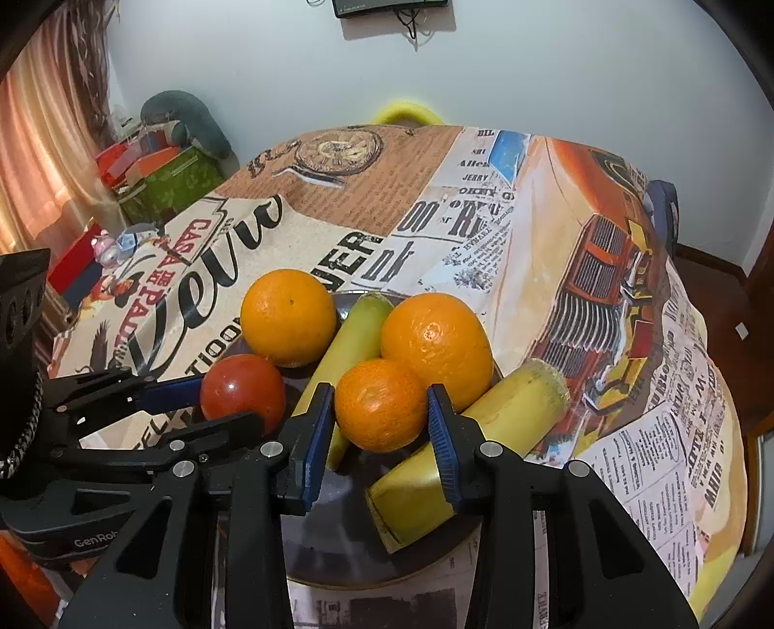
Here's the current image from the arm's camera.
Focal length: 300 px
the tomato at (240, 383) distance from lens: 140mm
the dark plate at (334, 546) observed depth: 119mm
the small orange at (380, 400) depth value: 98mm
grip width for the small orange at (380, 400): 33mm
